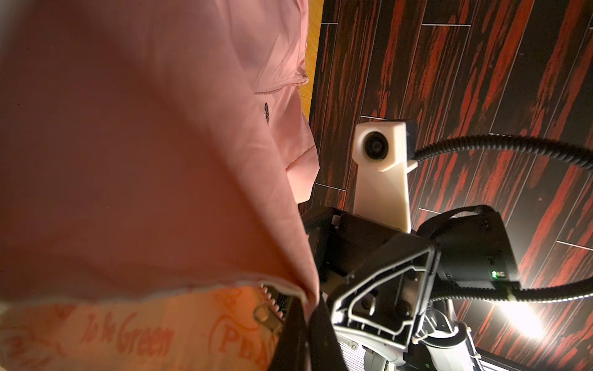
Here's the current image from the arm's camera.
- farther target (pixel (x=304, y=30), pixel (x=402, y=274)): pixel (x=304, y=30)
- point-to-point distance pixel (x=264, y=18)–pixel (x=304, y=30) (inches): 3.9
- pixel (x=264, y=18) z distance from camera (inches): 9.1
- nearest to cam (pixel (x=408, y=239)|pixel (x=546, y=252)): pixel (x=408, y=239)
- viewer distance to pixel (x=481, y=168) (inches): 22.2
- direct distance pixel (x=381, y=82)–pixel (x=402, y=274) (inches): 23.5
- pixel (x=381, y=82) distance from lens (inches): 23.4
